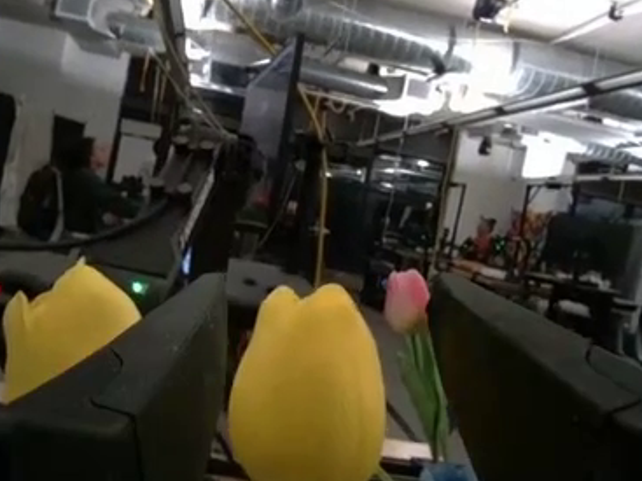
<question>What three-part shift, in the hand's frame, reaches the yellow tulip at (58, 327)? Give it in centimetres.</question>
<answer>5.5 to the left; 0.8 down; 0.2 forward</answer>
